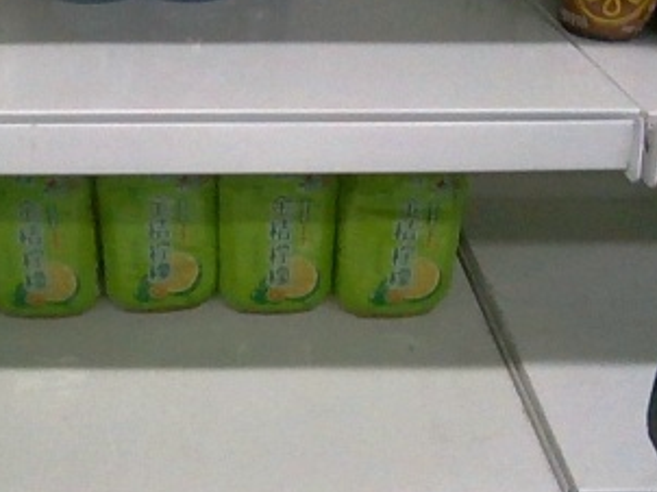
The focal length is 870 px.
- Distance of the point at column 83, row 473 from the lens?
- 59.2 centimetres
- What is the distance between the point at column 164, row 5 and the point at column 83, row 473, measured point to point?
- 34.1 centimetres
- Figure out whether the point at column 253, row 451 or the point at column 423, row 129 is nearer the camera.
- the point at column 423, row 129
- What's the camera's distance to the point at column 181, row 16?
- 61.1 centimetres
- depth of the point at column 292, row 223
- 68.9 centimetres
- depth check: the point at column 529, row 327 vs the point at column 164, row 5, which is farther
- the point at column 529, row 327
